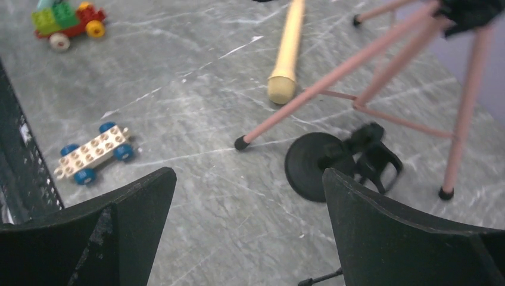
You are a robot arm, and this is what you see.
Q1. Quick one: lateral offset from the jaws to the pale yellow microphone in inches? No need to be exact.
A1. 2 inches to the right

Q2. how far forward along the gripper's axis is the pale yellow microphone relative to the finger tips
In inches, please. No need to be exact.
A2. around 11 inches

